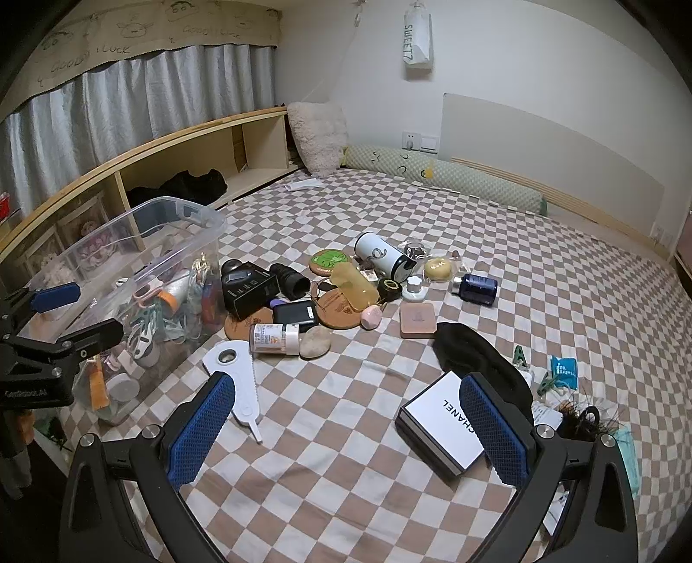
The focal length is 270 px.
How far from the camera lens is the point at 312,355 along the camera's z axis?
1.354 ft

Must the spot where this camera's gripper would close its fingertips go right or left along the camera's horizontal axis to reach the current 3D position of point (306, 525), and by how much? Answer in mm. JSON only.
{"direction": "left", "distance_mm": 49}

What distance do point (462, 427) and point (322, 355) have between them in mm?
243

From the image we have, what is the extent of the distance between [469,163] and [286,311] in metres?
1.02

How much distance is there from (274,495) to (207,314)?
1.008 ft

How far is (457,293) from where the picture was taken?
518 millimetres

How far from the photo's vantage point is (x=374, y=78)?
899mm

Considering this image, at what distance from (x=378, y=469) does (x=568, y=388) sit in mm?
359

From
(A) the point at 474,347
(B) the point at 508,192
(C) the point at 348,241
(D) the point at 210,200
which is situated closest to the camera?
(A) the point at 474,347

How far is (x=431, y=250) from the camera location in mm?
629

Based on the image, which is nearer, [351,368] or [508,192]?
[351,368]

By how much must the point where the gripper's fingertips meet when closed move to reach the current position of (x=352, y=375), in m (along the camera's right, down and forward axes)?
(0.005, 0.080, 0.260)

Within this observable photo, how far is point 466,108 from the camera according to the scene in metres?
0.82

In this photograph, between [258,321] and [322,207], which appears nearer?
[258,321]

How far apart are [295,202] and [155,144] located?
49.8cm

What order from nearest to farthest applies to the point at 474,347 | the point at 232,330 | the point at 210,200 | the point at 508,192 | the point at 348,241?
1. the point at 474,347
2. the point at 232,330
3. the point at 348,241
4. the point at 210,200
5. the point at 508,192

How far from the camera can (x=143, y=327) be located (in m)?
0.30

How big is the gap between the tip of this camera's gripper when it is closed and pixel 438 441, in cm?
20.7

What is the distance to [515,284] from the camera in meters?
0.54

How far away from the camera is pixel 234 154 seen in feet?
3.32

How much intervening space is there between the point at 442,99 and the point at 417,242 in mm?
751

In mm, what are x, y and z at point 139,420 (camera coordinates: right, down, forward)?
(-326, 190, 287)

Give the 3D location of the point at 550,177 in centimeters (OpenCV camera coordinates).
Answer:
(86.7, -51.7, 81.3)

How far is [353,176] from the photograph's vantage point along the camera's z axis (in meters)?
1.03

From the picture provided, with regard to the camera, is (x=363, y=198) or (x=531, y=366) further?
(x=363, y=198)

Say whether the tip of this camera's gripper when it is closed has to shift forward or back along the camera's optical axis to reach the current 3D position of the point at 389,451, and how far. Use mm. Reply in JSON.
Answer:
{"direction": "forward", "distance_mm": 166}

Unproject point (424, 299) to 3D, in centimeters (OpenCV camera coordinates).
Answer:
(15.0, 0.3, 51.0)
